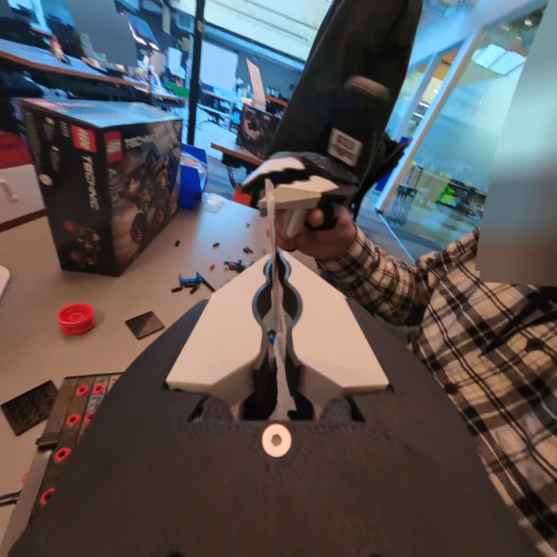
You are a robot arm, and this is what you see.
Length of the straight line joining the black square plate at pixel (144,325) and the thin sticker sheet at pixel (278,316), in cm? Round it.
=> About 22 cm
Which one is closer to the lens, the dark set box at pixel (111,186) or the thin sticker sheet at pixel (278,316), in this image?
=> The thin sticker sheet
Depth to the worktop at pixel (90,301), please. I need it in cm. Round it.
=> About 29 cm
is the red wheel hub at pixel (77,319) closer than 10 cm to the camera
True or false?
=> False
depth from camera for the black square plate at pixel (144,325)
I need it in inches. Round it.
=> About 11 in
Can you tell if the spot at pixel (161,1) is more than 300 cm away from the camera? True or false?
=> True
